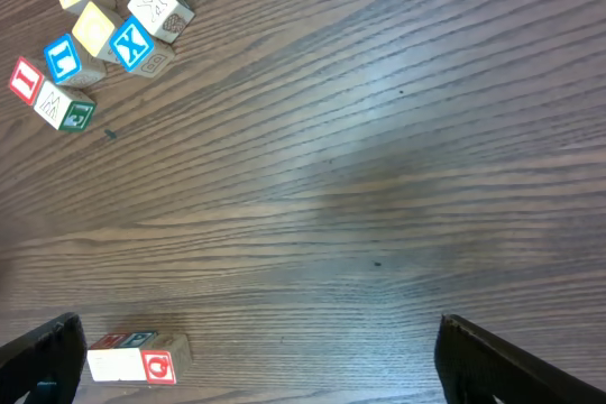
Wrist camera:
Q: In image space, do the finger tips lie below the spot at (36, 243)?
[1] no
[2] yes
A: 2
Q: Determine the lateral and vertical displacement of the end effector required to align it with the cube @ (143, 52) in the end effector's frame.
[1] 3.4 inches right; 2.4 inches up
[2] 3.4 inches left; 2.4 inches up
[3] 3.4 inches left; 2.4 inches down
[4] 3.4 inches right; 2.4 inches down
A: 2
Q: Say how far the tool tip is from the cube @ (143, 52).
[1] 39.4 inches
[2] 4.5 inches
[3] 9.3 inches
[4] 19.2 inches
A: 3
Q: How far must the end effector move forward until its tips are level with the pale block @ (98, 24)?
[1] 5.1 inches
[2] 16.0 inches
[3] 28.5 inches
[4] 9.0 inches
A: 4
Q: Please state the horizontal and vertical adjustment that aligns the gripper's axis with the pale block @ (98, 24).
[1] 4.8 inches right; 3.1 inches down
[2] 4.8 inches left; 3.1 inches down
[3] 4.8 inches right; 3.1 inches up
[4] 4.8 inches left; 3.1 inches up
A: 4
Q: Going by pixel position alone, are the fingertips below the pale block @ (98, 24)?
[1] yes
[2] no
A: 1
